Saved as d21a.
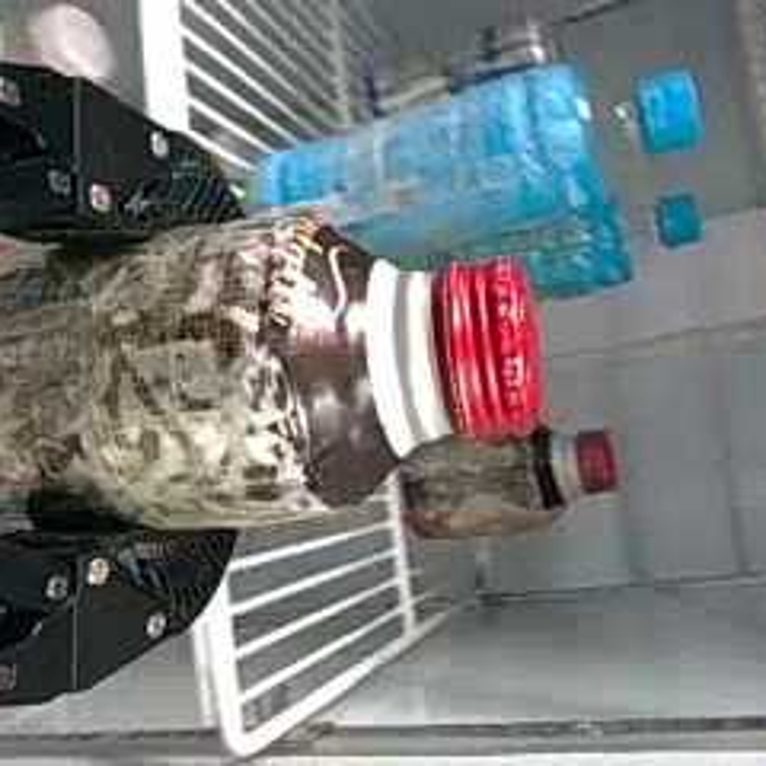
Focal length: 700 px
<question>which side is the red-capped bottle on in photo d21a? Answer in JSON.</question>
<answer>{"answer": "right"}</answer>
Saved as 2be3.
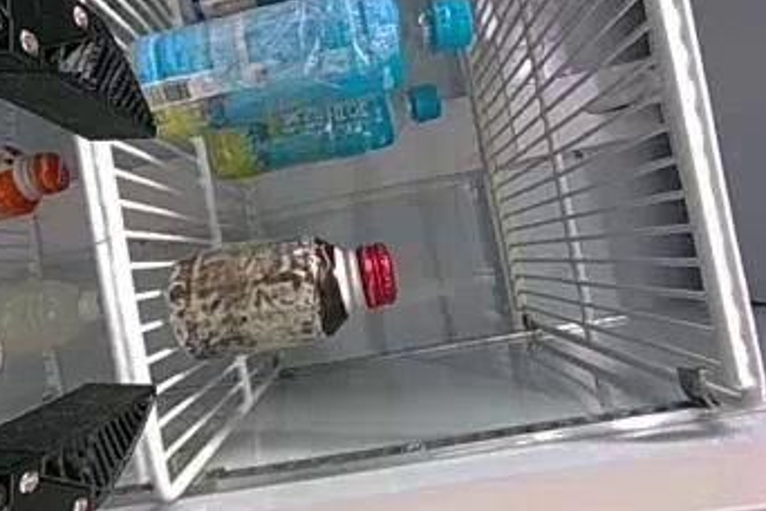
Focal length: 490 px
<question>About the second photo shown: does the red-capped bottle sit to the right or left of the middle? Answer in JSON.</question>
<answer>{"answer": "left"}</answer>
